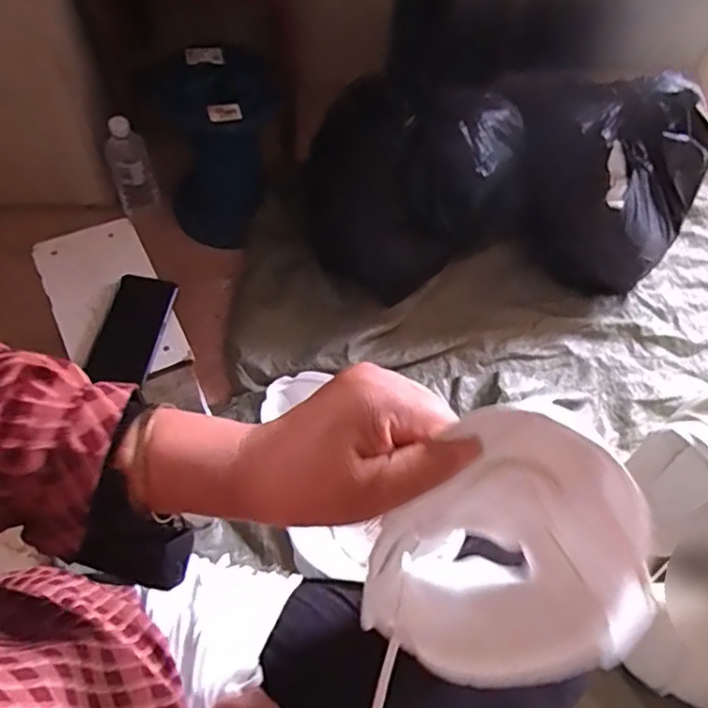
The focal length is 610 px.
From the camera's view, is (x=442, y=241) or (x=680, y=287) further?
(x=680, y=287)

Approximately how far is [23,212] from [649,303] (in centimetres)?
121.9

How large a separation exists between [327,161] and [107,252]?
37.4cm

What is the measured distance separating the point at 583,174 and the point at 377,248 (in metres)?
0.37

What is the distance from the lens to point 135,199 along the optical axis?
1.11 m

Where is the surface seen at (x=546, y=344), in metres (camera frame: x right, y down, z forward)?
(0.357, -0.018, 1.135)

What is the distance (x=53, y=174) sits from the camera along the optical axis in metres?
1.51

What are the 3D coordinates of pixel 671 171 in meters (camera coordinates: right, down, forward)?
(0.566, -0.325, 1.086)

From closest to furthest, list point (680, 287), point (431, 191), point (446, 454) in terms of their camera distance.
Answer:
point (446, 454)
point (431, 191)
point (680, 287)

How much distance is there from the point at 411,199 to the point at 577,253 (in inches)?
13.61

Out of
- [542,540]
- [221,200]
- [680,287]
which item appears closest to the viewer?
[542,540]

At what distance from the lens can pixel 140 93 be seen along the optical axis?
3.847 ft

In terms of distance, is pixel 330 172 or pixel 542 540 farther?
pixel 330 172

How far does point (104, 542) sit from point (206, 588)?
12.1 centimetres

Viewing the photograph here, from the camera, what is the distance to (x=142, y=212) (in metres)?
1.13

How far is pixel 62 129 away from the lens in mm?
1370

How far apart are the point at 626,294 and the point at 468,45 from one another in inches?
23.04

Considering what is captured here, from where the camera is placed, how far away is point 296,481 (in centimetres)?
29.1

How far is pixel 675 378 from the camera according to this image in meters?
1.14

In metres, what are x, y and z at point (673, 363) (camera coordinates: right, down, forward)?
(0.603, 0.019, 1.151)

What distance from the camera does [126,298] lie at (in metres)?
0.84

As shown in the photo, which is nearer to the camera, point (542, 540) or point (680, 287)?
point (542, 540)

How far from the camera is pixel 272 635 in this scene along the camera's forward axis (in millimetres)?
424
